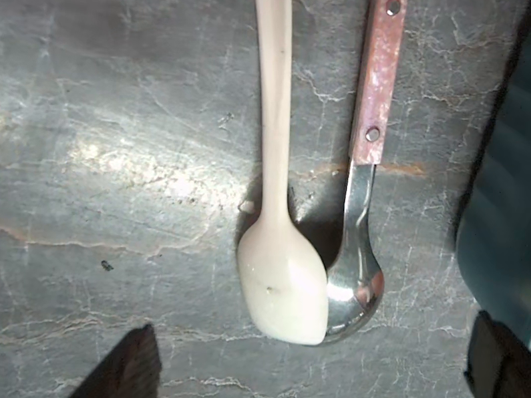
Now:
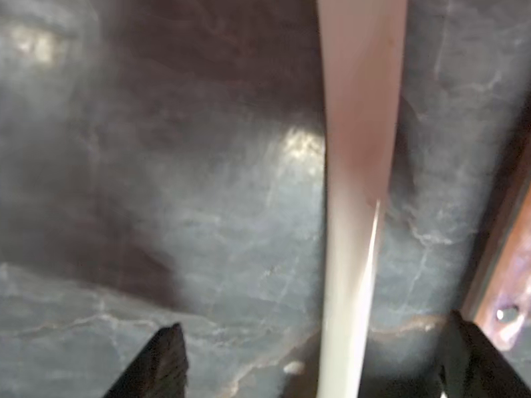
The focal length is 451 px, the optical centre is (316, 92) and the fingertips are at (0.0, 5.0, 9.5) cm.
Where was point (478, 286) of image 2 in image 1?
[356, 131]
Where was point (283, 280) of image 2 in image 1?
[236, 125]
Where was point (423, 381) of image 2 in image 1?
[337, 226]
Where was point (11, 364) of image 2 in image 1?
[58, 191]
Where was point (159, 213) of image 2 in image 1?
[162, 68]
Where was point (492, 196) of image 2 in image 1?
[357, 65]
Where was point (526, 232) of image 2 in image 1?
[372, 72]
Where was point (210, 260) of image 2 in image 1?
[191, 107]
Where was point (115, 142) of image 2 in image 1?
[139, 17]
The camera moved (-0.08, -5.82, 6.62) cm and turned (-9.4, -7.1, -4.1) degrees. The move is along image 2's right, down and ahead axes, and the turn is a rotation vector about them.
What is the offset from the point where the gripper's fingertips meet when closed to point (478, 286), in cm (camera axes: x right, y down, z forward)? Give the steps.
Match in image 1: (356, 131)
Lens distortion: small
Corrected for the turn = (356, 131) rotated by (9.4, 7.1, 4.1) degrees = (413, 62)
Disparity in y = 62 - 286 = -224 px
Pixels from centre = 62 - 92 = -30 px
Depth = (focal length * move down - pixels from centre * move ahead) / disparity = (451 * (-5.82) - (-30) * 6.62) / (-224) = (-2624.82 - (-198.6)) / (-224) = -2426.22 / (-224) = 10.8 cm
Right of the camera ≈ 3.9 cm
Down from the camera ≈ 4.3 cm
From the fingertips = (right, down, depth) - fingertips = (3.9, 4.3, 10.8) - (0.0, 5.0, 9.5) = (3.9, -0.7, 1.3) cm
If I closed now, would that point be between the fingertips? maybe
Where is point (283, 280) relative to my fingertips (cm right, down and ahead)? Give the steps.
Match in image 1: (236, 125)
Lens distortion: small
Corrected for the turn = (236, 125) rotated by (9.4, 7.1, 4.1) degrees = (293, 47)
Disparity in y = 47 - 280 = -233 px
Pixels from centre = 47 - 92 = -45 px
Depth = (focal length * move down - pixels from centre * move ahead) / disparity = (451 * (-5.82) - (-45) * 6.62) / (-233) = (-2624.82 - (-297.9)) / (-233) = -2326.92 / (-233) = 10.0 cm
Right of the camera ≈ -0.7 cm
Down from the camera ≈ 3.9 cm
From the fingertips = (right, down, depth) - fingertips = (-0.7, 3.9, 10.0) - (0.0, 5.0, 9.5) = (-0.7, -1.1, 0.5) cm
If I closed now, would that point be between the fingertips? maybe
